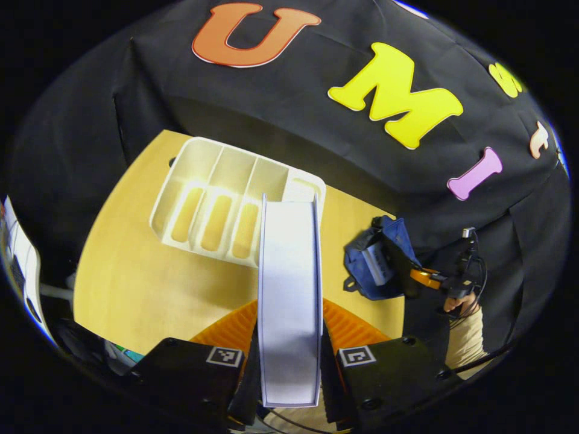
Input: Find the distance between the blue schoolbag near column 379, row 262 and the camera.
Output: About 23.7 inches
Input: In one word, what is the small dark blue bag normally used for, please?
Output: Carrying
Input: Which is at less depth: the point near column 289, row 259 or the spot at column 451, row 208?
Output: The point near column 289, row 259
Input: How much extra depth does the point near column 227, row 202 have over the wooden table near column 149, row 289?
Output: About 6.9 inches
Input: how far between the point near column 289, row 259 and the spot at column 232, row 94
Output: About 20.8 inches
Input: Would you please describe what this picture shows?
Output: A gripper holds a long white box-like object over a light wooden table with a cream compartment tray and a dark blue bag, in front of black fabric decorated with colourful letters.
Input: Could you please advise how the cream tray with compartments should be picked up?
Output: Grip it firmly by its rim and keep it level as you lift.
